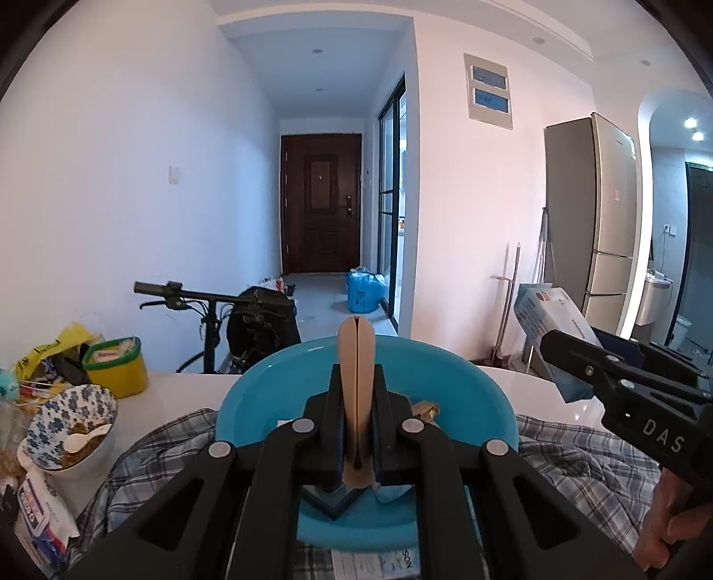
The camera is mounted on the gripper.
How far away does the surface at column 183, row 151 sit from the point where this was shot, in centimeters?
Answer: 105.5 centimeters
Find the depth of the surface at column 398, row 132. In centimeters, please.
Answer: 209.4 centimeters
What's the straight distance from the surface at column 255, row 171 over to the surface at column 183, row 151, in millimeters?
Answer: 1486 millimeters
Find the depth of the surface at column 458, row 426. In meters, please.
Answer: 0.329 meters
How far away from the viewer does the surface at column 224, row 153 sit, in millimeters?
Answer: 1607 millimeters
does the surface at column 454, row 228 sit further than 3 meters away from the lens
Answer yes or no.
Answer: no
